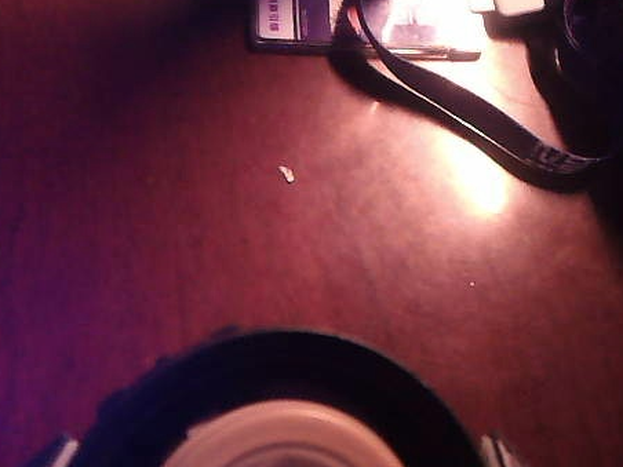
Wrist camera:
What's nearer the camera in this picture, point (226, 223) or the black thermos bottle cap at pixel (284, 442)?
The black thermos bottle cap at pixel (284, 442).

Based on this photo, what's the distance between the black thermos bottle cap at pixel (284, 442) and point (472, 334)?
14.7 cm.

Point (600, 353) — depth?
22.6 cm.

closer to camera: point (563, 385) or point (145, 423)?
Point (145, 423).

